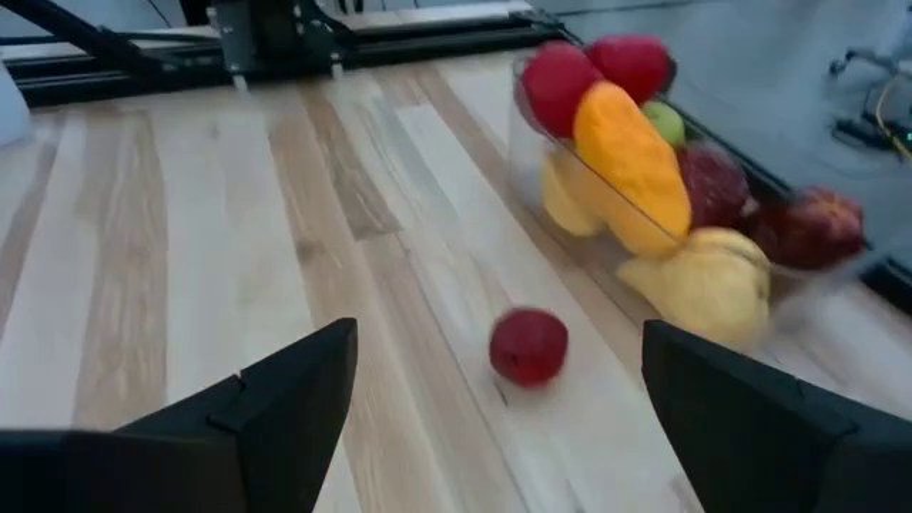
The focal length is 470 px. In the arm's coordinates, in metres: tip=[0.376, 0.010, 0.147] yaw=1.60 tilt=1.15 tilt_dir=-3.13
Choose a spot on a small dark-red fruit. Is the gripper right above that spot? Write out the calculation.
Small dark-red fruit: at (527, 346)
Where the gripper would land: below the image
Error right in the image ≈ 0.033 m
Error up in the image ≈ 0.084 m
Image right, in the arm's axes = (cos(yaw), sin(yaw)) = (cos(1.60), sin(1.60)) = (-0.029, 1.000)
Image up, in the arm's axes = (-sin(yaw), cos(yaw)) = (-1.000, -0.029)
Move = error right × image right + error up × image up = 0.033 × (-0.029, 1.000) + 0.084 × (-1.000, -0.029) = (-0.085, 0.031) m
Target = tip + move = (0.376, 0.010) + (-0.085, 0.031) = (0.291, 0.041) m
Distance to move = √((-0.085)² + 0.031²) = 0.090 m
Lined up (within 0.02 m)? 0.090 ≥ 0.02, so no
